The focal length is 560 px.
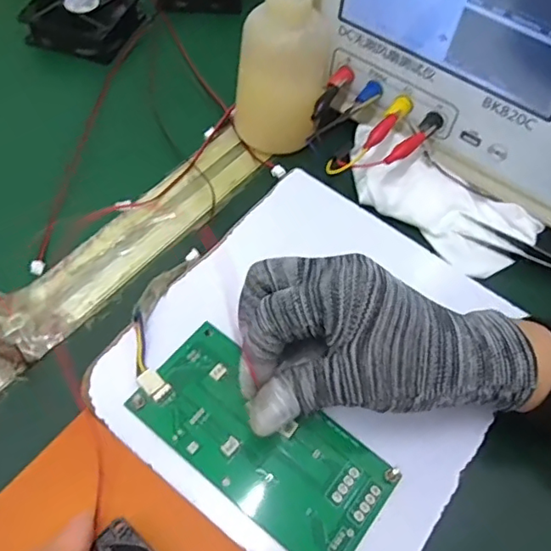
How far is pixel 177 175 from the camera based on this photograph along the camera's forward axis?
0.41 meters

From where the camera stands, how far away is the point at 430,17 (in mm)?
352

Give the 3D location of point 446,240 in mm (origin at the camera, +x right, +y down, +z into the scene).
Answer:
(116, -24, 383)

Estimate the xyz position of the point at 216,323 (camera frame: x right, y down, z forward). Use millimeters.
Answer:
(-35, 28, 328)

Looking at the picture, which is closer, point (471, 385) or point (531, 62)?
point (471, 385)

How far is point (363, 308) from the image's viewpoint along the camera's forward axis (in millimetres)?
256

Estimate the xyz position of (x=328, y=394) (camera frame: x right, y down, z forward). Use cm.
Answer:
(2.5, 5.6, 26.6)

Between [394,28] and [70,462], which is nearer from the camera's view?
[70,462]

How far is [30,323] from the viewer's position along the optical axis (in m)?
0.33

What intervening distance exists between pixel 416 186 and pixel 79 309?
0.24m

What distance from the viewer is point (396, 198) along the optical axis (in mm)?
393

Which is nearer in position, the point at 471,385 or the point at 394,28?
the point at 471,385

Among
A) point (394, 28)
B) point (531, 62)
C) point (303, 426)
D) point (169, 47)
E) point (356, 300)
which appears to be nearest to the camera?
point (356, 300)

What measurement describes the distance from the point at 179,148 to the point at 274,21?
124mm

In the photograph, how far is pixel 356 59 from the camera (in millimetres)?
406

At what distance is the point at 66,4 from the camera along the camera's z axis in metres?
0.47

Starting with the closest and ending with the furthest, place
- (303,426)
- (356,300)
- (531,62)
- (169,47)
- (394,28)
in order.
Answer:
(356,300)
(303,426)
(531,62)
(394,28)
(169,47)

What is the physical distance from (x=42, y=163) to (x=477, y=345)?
1.478ft

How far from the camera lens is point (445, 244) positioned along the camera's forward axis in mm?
382

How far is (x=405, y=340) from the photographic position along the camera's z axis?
0.26 meters

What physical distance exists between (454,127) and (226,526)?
0.970 ft

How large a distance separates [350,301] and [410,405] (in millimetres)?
57

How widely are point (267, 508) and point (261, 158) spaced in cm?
24.9
